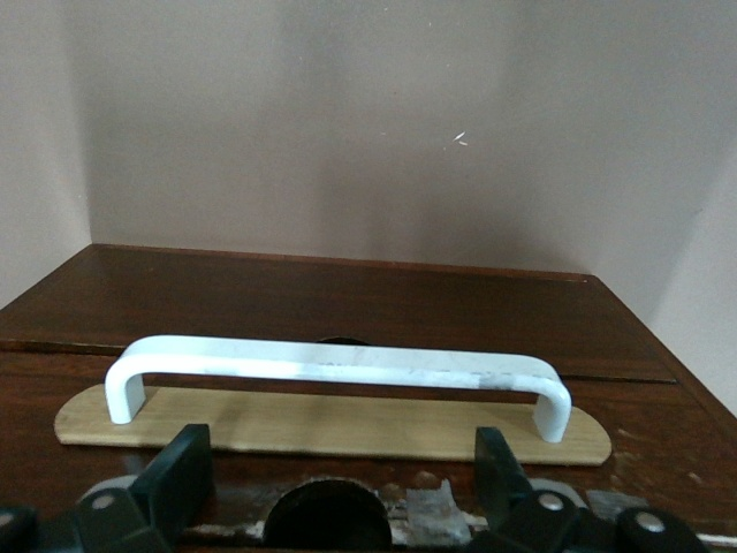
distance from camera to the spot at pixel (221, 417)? Around 166 mm.
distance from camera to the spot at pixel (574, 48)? Around 247 mm.
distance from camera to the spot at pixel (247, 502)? Around 140 mm.
